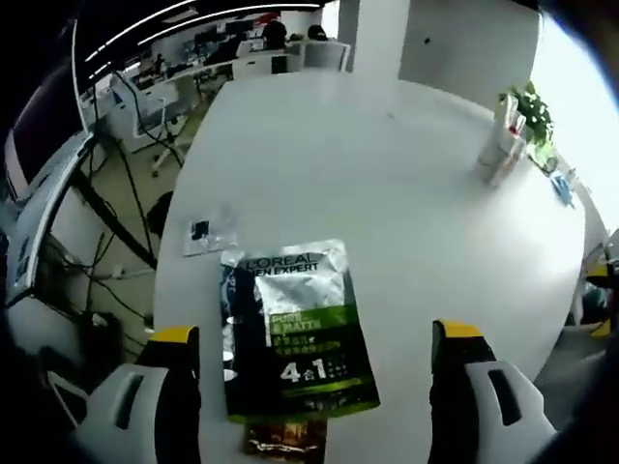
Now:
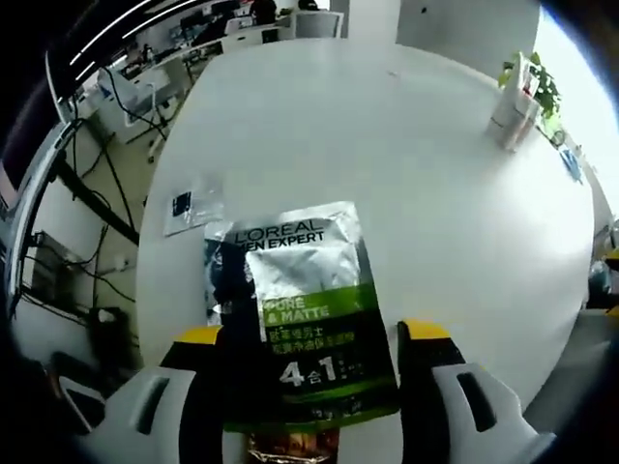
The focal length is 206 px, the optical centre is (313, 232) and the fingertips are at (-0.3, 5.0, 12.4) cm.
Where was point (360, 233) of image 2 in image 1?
[347, 265]
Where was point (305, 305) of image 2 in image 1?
[302, 319]
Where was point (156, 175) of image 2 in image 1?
[173, 199]
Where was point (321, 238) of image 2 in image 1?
[316, 268]
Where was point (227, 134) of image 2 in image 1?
[240, 171]
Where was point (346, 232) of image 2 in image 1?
[336, 264]
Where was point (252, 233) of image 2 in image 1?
[261, 261]
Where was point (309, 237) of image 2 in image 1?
[306, 267]
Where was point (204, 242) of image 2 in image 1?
[220, 266]
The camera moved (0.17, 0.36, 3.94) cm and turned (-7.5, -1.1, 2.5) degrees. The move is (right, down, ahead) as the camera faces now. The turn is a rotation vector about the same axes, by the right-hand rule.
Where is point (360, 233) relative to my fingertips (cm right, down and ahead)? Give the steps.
In image 1: (347, 265)
Lens distortion: small
With the camera's turn undone = (347, 265) rotated by (7.5, 1.1, -2.5) degrees = (351, 236)
Disparity in x = 351 − 360 = -9 px, too small to triangulate
Depth by eye ≈ 14.7 cm
Right of the camera = (x − centre x) × depth ÷ focal length = (360 − 313) × 14.7 ÷ 206 = 3.4 cm
Down from the camera = (y − centre y) × depth ÷ focal length = (233 − 232) × 14.7 ÷ 206 = 0.1 cm
From the fingertips = (right, down, depth) − fingertips = (3.4, 0.1, 14.7) − (-0.3, 5.0, 12.4) = (3.7, -4.9, 2.3) cm
If I closed now, would that point be between the fingertips? no
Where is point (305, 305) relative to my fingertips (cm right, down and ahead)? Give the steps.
In image 1: (302, 319)
Lens distortion: too large to triangulate
Depth by eye ≈ 12.3 cm
Right of the camera ≈ -0.5 cm
Down from the camera ≈ 4.6 cm
From the fingertips = (right, down, depth) − fingertips = (-0.5, 4.6, 12.3) − (-0.3, 5.0, 12.4) = (-0.2, -0.4, -0.1) cm
If I closed now, would that point be between the fingertips? yes
